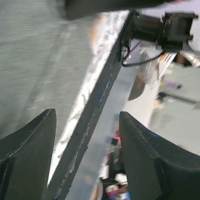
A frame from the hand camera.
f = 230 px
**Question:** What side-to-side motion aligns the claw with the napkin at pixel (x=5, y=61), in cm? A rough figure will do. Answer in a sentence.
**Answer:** The lateral move that lines the hand up with the napkin at pixel (x=5, y=61) is 4 cm left.

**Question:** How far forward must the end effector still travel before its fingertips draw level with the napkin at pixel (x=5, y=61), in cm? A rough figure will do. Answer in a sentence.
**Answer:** Depth-wise, along the approach, the napkin at pixel (x=5, y=61) lies in front of the fingers by 1 cm.

